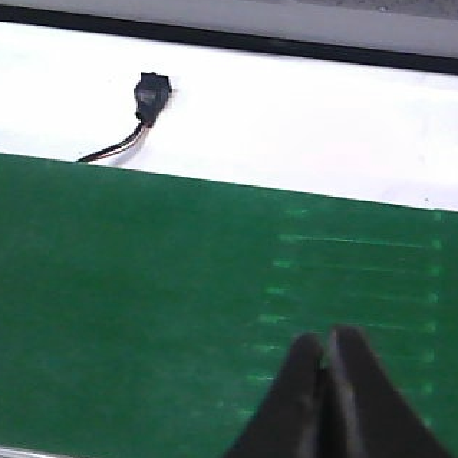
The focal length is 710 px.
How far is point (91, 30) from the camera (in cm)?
54.9
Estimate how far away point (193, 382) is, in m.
0.305
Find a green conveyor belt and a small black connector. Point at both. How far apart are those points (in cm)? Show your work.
Green conveyor belt: pixel (96, 312), depth ≈ 32.5 cm
Small black connector: pixel (154, 89), depth ≈ 49.0 cm
Offset across the image ≈ 12.7 cm
Depth offset = 49.0 - 32.5 = 16.5 cm
Total distance = √(offset across the image² + depth offset²) = √(12.7² + 16.5²) = 20.8 cm
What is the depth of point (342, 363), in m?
0.099
